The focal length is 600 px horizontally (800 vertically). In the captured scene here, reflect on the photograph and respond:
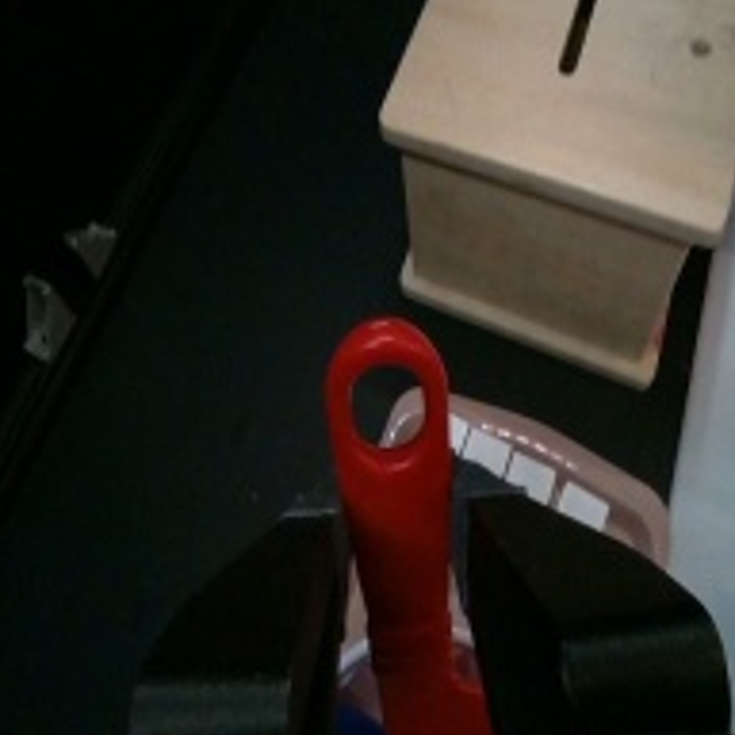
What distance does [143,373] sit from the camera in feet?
1.17

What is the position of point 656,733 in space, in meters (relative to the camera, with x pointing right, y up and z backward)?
(0.034, -0.033, -0.069)

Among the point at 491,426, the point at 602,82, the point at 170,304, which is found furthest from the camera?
the point at 170,304

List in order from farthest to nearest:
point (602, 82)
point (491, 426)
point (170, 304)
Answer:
1. point (170, 304)
2. point (491, 426)
3. point (602, 82)

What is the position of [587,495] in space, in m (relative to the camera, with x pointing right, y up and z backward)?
(0.096, -0.042, -0.259)

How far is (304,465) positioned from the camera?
321mm

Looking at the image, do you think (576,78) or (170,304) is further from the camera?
(170,304)

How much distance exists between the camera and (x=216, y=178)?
398mm

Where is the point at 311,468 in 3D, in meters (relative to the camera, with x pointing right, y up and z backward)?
(-0.029, -0.041, -0.319)

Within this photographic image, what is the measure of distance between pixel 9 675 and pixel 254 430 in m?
0.15

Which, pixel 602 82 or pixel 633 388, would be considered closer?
pixel 602 82

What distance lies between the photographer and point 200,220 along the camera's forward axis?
388 mm

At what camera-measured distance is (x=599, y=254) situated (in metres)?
0.26

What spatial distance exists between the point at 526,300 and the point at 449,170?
7.4 cm

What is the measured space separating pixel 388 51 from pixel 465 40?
0.516 feet

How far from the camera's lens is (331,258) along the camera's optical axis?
364 mm

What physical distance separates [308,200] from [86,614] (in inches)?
8.55

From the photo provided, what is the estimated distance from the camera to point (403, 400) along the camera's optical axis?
0.32 m

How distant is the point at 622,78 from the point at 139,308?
282mm

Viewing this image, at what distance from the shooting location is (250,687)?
70 millimetres

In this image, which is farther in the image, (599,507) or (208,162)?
(208,162)

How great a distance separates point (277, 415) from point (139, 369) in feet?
0.29

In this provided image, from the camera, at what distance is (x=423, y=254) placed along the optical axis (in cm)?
32.3
